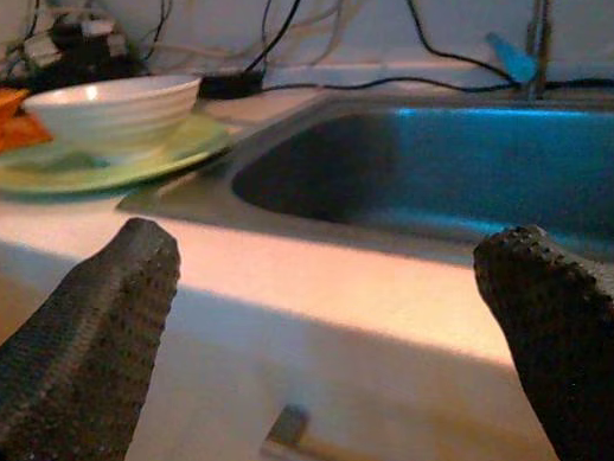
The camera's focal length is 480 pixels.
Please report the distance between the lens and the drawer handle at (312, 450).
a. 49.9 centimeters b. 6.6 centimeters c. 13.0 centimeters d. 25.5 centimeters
d. 25.5 centimeters
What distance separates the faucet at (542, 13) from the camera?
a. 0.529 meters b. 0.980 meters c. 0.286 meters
a. 0.529 meters
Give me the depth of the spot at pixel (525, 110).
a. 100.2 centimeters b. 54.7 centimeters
b. 54.7 centimeters
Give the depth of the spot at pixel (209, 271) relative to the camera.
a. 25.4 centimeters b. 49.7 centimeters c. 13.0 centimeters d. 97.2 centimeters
a. 25.4 centimeters
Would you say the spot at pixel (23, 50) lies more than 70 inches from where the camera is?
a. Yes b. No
b. No
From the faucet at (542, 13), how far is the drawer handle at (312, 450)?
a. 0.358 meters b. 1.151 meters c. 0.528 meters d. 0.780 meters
c. 0.528 meters
